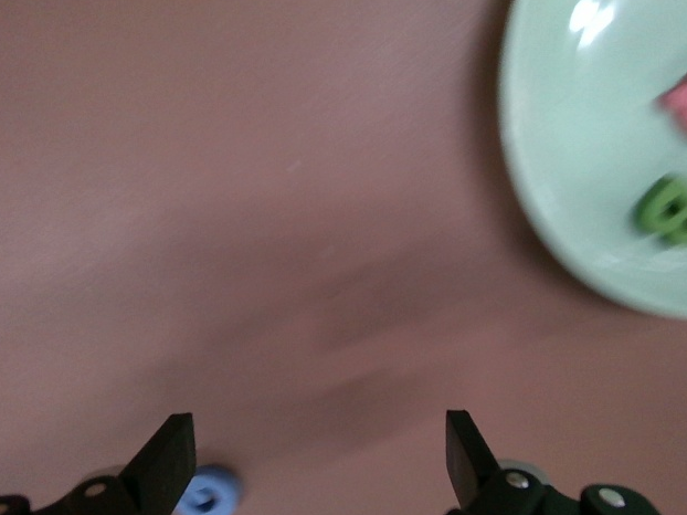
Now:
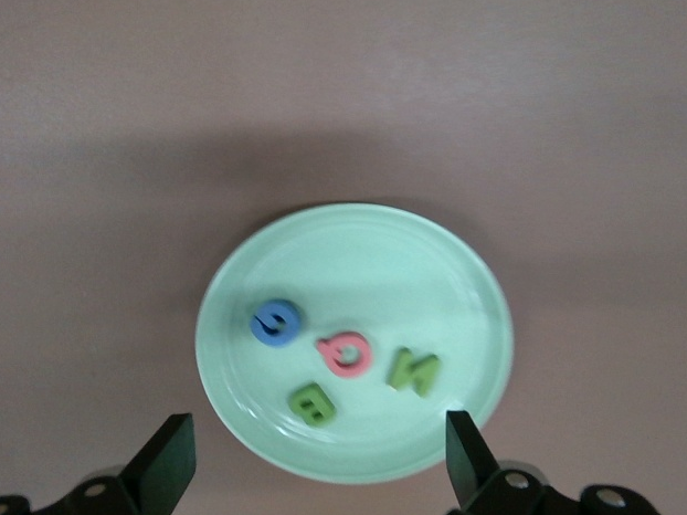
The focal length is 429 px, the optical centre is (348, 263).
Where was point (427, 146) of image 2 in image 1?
out of view
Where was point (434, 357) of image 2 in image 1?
out of view
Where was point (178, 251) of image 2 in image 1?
[412, 40]
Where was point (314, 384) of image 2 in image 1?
[665, 181]
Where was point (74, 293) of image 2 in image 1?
[279, 171]
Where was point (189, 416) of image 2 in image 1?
on the gripper
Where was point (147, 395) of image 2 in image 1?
[416, 298]
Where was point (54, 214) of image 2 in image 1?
[225, 55]
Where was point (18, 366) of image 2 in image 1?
[228, 319]
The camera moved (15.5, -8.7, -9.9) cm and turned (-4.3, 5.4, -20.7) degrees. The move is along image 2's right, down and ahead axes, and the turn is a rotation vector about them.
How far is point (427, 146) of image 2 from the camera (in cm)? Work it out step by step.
Same point in image 1: out of view, so can't triangulate
Depth by eye ≈ 25.4 cm
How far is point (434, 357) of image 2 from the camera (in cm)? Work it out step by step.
Same point in image 1: out of view, so can't triangulate
Depth by eye ≈ 28.9 cm
